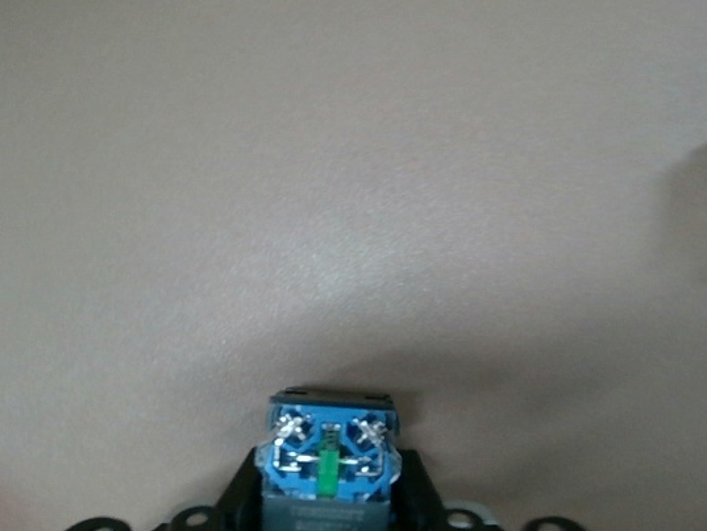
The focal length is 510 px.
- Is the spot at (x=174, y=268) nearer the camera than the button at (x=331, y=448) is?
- No
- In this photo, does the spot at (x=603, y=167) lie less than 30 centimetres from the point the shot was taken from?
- Yes
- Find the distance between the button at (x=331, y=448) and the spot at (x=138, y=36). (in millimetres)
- Approximately 147 millimetres.
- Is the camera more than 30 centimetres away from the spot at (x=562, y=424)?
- No
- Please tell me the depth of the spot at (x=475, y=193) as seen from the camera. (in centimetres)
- It's roughly 16.0 centimetres from the lens.
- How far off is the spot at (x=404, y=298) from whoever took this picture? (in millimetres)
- It's 158 millimetres away.
